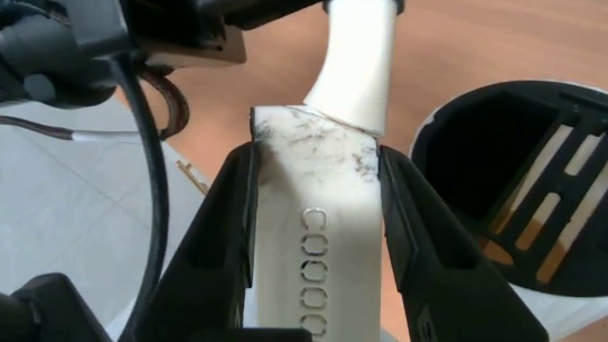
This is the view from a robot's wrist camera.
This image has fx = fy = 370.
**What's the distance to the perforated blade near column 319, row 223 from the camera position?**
12.5 cm.

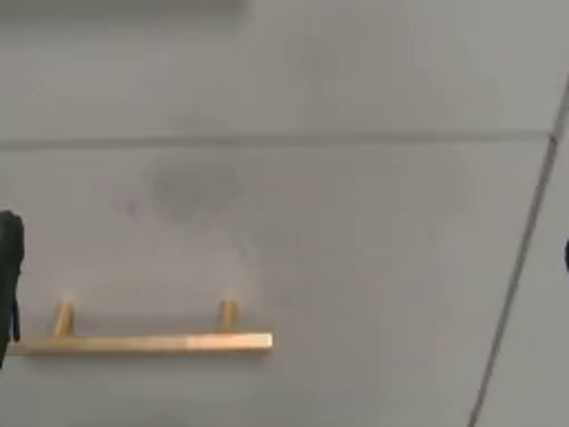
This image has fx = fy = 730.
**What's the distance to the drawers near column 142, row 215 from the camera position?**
38.4 cm.

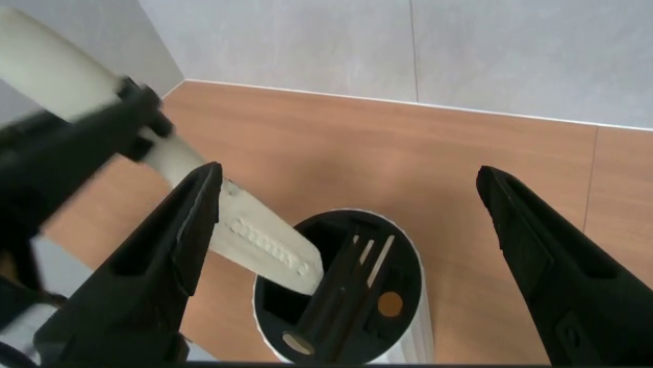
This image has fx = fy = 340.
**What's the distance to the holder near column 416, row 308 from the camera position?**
26.6 cm.

